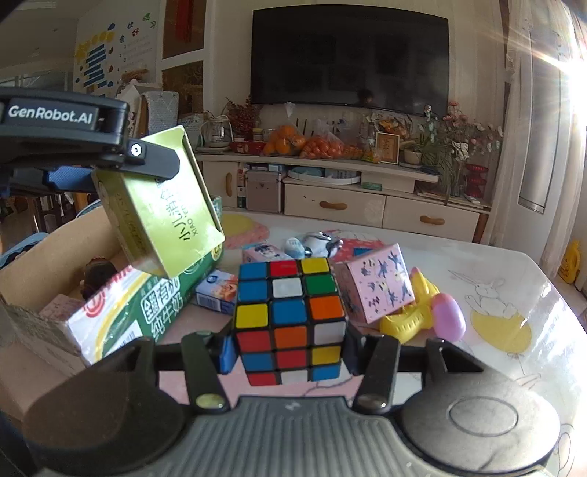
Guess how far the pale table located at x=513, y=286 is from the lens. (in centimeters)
It's roughly 36.1 cm from the lens.
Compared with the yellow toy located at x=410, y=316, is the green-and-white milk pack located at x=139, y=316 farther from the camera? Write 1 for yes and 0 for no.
0
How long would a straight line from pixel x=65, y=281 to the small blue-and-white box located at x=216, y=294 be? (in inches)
10.2 in
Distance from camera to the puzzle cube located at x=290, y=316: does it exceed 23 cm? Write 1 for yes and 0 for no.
0
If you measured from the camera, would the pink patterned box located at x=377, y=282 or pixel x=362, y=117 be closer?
It looks like the pink patterned box located at x=377, y=282 is nearer.
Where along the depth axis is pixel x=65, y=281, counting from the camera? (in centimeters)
Somewhere near 30.8 cm.
